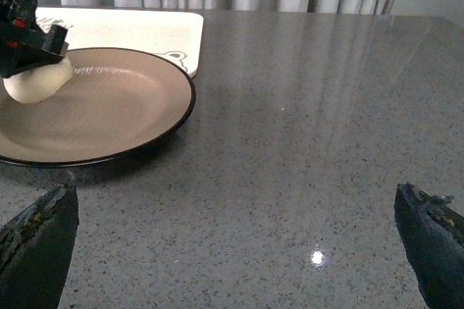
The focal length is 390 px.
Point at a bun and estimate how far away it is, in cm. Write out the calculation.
Location: (36, 82)
Edge pixels: (9, 94), (72, 72)
Size in the image = sqrt((72 - 9)^2 + (94 - 72)^2) = 67 px
Actual size ≈ 5.9 cm
Depth = focal length * actual size / size in the image = 390 * 5.9 / 67 = 34.3 cm
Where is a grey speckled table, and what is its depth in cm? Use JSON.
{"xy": [324, 121], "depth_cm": 44.4}
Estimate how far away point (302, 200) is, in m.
0.334
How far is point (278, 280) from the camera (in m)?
0.266
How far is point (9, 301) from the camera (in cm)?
7.0
